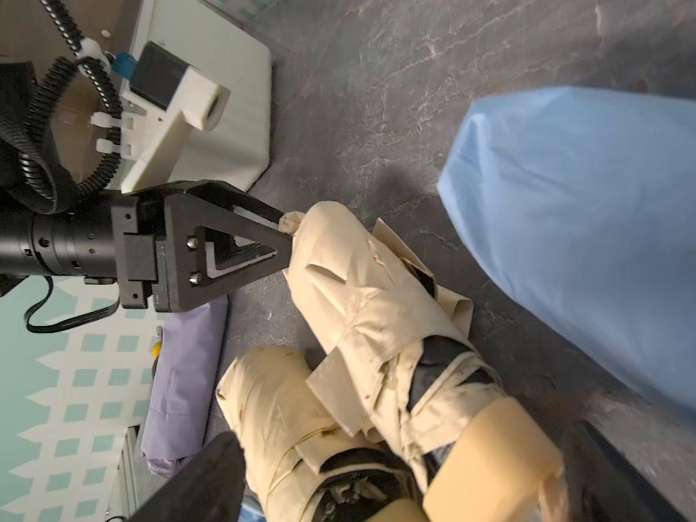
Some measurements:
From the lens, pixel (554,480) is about 4 in away.
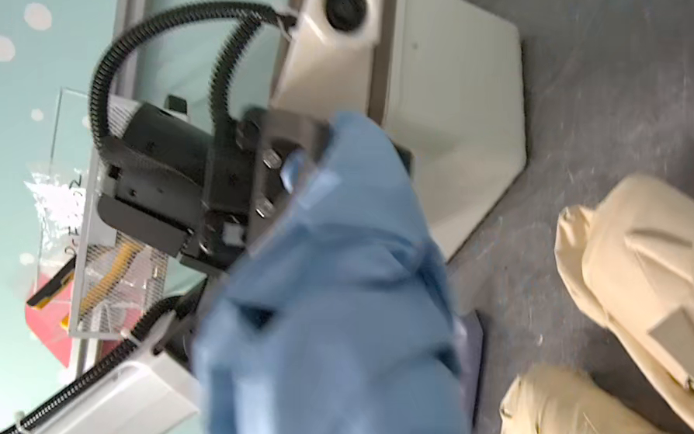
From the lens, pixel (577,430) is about 9 in away.
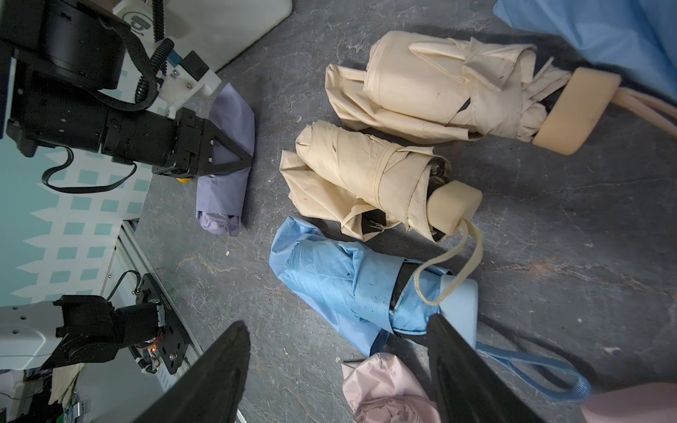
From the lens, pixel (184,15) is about 13 in away.
